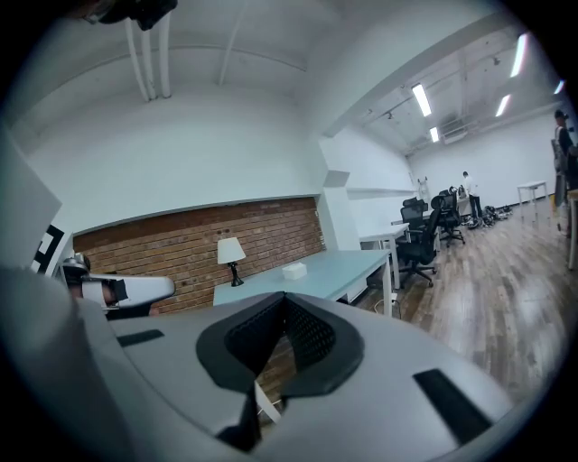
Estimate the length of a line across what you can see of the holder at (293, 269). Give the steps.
Actual size ~ 16.2 cm
Opposite edges: (283, 275), (306, 267)
Size in the image = sqrt((306 - 283)**2 + (275 - 267)**2) = 24 px
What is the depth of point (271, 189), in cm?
124.6
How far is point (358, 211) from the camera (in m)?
2.094
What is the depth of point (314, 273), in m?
0.869
